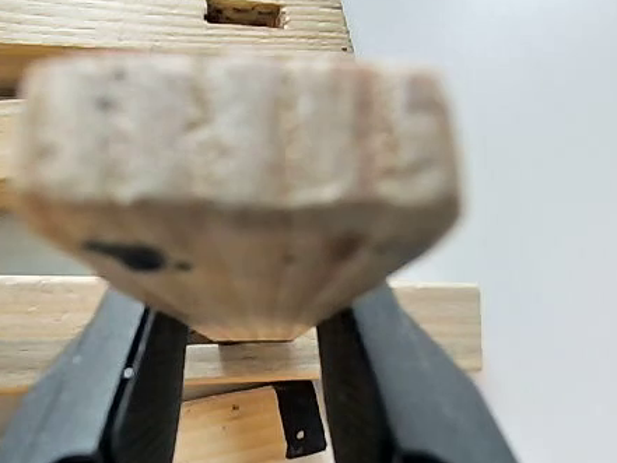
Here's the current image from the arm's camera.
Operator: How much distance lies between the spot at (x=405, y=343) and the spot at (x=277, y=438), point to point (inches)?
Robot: 3.3 in.
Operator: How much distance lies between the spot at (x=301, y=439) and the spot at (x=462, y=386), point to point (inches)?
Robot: 3.4 in.
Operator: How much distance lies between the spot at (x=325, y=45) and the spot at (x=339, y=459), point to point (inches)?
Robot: 6.3 in.
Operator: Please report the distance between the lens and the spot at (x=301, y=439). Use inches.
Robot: 5.3 in.
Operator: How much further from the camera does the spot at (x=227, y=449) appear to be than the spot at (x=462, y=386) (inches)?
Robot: 2.5 in.
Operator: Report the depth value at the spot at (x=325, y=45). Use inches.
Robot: 7.2 in.
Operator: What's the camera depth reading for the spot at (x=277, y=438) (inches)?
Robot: 5.2 in.
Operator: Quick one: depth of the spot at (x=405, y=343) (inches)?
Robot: 2.7 in.
